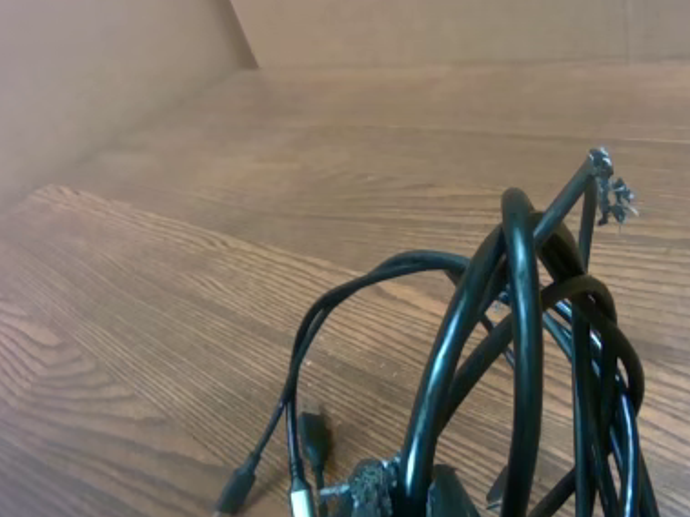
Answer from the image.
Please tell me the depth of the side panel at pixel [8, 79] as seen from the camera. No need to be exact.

Roughly 88 centimetres from the viewpoint.

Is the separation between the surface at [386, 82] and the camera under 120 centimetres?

yes

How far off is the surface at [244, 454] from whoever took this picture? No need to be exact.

35 centimetres.

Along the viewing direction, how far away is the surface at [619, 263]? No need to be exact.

It's 35 centimetres away.

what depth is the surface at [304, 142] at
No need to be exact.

Roughly 70 centimetres.

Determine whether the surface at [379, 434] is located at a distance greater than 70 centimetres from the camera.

no

